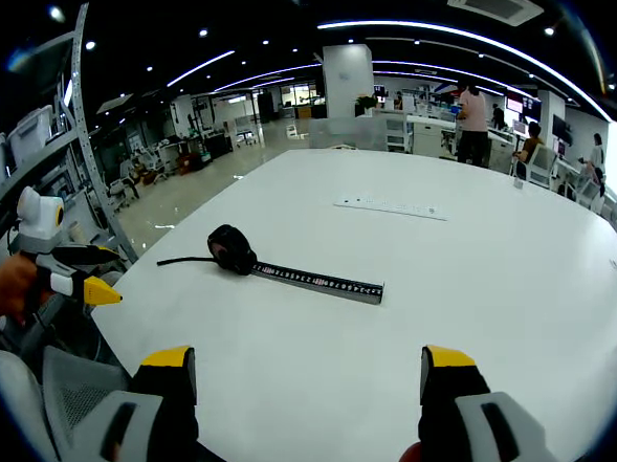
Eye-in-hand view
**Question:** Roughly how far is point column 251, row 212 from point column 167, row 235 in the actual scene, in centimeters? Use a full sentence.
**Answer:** The actual distance between point column 251, row 212 and point column 167, row 235 is close to 27.3 centimeters.

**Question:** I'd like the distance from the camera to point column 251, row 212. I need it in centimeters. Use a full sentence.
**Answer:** From the lens, point column 251, row 212 is about 59.7 centimeters away.

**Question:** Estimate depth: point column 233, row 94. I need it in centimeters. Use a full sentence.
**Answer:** Relative to the camera, point column 233, row 94 sits at a depth of 512.8 centimeters.

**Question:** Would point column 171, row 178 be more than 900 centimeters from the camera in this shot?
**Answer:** no

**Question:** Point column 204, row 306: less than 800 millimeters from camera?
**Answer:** yes

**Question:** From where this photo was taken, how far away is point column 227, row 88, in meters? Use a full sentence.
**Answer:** Point column 227, row 88 is at a depth of 5.171 meters.

